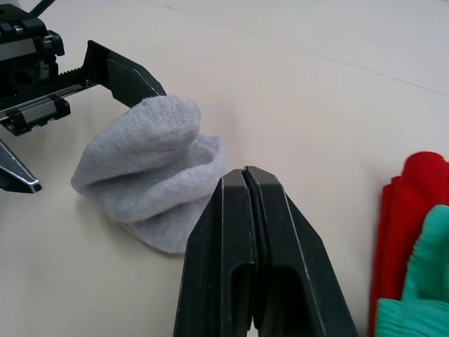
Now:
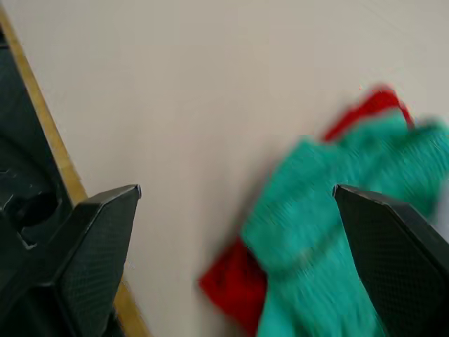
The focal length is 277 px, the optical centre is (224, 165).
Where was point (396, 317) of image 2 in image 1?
on the gripper
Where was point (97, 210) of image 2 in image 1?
on the gripper
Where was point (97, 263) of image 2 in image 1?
on the gripper
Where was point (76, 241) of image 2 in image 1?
on the gripper
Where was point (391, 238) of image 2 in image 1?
on the gripper
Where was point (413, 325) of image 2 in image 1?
on the gripper
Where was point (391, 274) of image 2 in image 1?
on the gripper
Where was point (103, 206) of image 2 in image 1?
on the gripper
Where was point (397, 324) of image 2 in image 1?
on the gripper
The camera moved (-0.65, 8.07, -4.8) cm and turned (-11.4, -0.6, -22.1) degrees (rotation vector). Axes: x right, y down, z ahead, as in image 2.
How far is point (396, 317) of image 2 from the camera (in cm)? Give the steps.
Match in image 1: it moves with the camera, so can't triangulate
Depth ≈ 6.9 cm
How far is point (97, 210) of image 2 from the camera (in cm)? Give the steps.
Match in image 1: it moves with the camera, so can't triangulate
Depth ≈ 7.1 cm
